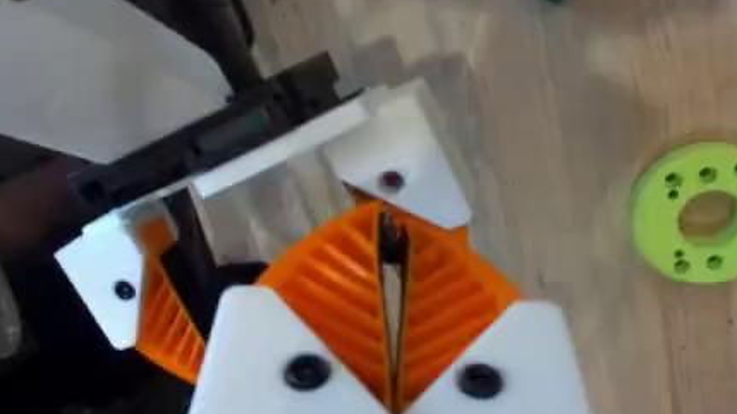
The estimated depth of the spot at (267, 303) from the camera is 16.2 cm.
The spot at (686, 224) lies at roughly 40.0 cm from the camera.
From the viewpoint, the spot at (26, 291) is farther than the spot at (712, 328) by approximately 80.9 cm.
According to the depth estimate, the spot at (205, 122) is 22.1 cm from the camera.
